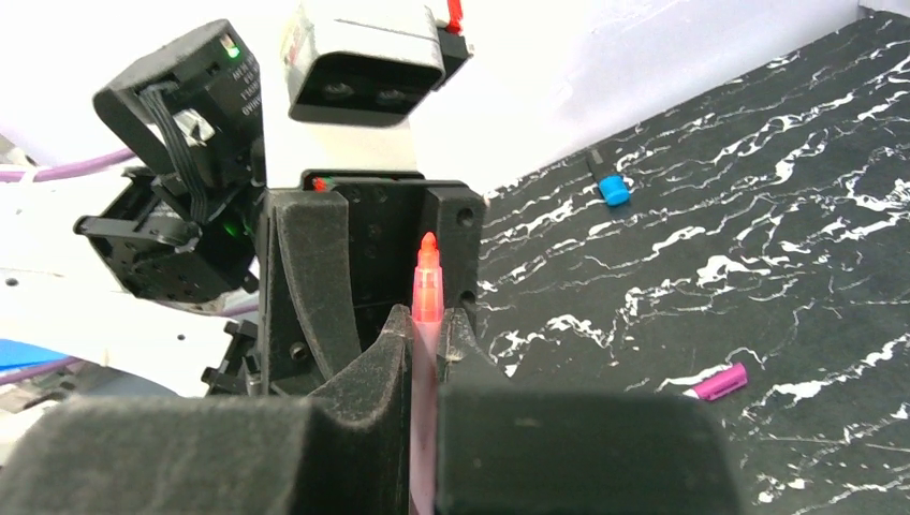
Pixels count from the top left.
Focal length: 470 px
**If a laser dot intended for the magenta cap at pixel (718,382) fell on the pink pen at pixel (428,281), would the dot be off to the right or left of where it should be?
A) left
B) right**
A) left

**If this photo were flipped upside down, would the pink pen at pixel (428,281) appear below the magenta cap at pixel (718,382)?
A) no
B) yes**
B) yes

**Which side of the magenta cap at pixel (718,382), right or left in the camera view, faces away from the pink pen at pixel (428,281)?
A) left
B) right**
B) right

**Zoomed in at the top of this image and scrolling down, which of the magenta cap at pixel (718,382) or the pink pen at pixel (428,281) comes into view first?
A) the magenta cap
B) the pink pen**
B) the pink pen

